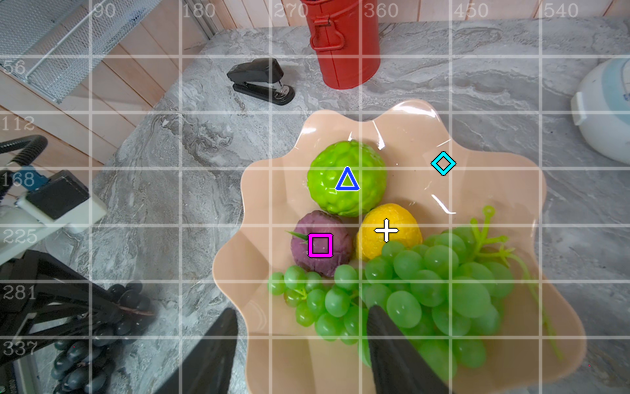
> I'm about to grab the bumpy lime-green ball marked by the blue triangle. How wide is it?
6.6cm
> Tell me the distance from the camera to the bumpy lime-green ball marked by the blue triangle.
17.8cm
